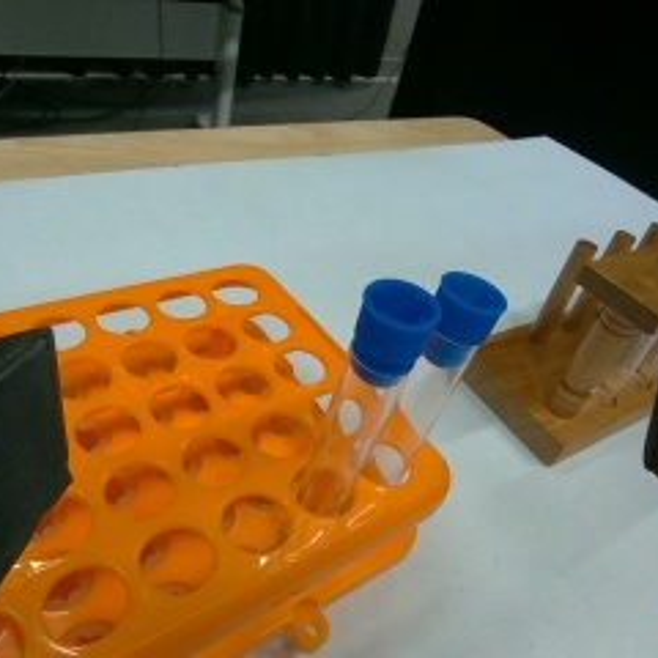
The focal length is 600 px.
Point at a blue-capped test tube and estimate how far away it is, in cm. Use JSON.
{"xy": [398, 319], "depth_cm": 12.5}
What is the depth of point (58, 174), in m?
0.40
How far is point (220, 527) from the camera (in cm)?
15.3
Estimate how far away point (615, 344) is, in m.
0.23
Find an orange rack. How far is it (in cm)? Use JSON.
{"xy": [179, 563], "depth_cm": 14.8}
